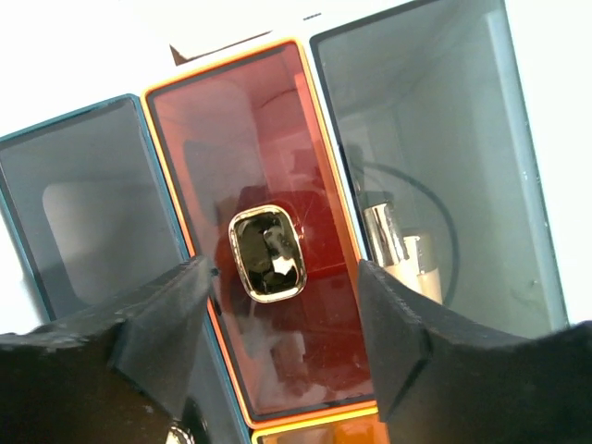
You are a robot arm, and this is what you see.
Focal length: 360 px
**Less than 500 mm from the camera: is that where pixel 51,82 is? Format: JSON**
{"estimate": true}

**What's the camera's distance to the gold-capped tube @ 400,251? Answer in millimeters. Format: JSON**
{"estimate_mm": 162}

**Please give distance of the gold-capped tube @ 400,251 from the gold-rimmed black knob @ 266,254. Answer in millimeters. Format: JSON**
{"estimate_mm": 59}

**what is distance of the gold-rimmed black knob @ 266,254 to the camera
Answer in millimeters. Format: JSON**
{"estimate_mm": 155}

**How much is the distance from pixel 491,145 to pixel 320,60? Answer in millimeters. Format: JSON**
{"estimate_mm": 81}

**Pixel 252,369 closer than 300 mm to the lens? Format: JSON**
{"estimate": true}

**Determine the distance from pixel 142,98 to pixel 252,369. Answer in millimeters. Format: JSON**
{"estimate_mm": 127}

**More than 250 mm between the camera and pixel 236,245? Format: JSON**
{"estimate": false}

